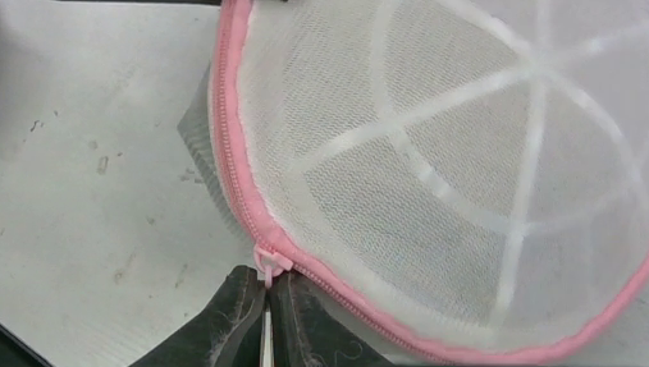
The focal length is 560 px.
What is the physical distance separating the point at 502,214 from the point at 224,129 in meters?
0.08

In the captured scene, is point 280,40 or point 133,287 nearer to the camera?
point 280,40

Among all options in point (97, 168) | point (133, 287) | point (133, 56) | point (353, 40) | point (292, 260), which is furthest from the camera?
point (133, 56)

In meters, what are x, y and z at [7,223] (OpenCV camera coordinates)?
(-0.194, 0.024, 0.323)

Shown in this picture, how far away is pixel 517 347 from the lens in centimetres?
16.1

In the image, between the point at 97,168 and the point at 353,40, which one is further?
the point at 97,168

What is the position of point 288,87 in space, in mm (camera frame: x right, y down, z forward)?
(-10, -26, 154)

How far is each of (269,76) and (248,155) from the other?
0.077 feet

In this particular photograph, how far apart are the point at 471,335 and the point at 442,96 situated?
6.7 centimetres

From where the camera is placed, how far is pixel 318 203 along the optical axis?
0.15 meters

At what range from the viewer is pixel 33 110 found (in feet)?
1.15

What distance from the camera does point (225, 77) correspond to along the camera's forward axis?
151mm

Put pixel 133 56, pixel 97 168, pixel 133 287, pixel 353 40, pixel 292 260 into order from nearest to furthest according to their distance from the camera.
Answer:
pixel 292 260 → pixel 353 40 → pixel 133 287 → pixel 97 168 → pixel 133 56

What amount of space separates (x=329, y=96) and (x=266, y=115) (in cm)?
1.8

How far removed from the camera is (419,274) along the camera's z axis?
5.99 inches

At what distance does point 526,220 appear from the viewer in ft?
0.53

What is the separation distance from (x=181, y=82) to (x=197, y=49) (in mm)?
25

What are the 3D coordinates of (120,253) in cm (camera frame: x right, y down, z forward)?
(-11.5, 4.0, 30.4)

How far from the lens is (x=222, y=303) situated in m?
0.11

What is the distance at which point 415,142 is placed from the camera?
15.5 cm

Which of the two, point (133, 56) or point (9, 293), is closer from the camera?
point (9, 293)

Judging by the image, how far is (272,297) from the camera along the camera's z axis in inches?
5.08
